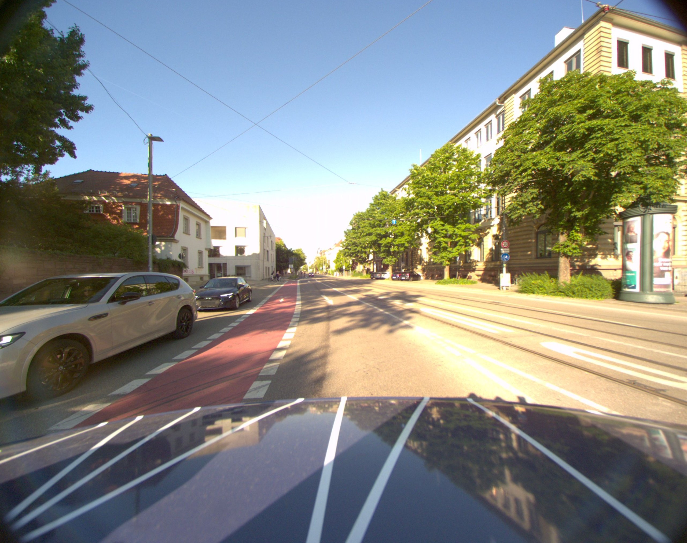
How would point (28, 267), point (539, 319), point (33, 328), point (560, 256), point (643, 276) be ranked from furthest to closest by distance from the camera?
point (560, 256)
point (643, 276)
point (28, 267)
point (539, 319)
point (33, 328)

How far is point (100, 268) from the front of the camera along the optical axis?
12393 millimetres

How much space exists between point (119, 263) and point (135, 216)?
10.1 metres

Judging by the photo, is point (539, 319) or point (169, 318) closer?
point (169, 318)

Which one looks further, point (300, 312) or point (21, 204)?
point (21, 204)

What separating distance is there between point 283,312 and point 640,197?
54.0ft

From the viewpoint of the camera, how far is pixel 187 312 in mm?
6301

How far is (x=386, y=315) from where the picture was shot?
9098 millimetres

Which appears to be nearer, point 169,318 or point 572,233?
point 169,318

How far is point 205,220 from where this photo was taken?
93.4ft

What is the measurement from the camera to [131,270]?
48.2 feet

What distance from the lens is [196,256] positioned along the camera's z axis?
86.0 feet

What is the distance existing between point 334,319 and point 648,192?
47.0 ft

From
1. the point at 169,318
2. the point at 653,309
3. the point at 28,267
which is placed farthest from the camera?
the point at 653,309

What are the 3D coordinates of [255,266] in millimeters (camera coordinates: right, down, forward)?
(-15834, -926, 44202)

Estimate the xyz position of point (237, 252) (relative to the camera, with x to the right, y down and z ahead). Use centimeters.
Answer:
(-1911, -341, 4431)

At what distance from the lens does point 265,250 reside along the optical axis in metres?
52.2

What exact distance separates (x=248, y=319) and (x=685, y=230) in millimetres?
31726

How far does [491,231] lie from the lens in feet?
89.4

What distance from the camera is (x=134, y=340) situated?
4.50 m

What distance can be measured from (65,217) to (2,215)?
112 inches

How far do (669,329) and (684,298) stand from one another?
36.6 ft

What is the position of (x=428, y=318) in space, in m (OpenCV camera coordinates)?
(2.93, 1.63, 8.35)
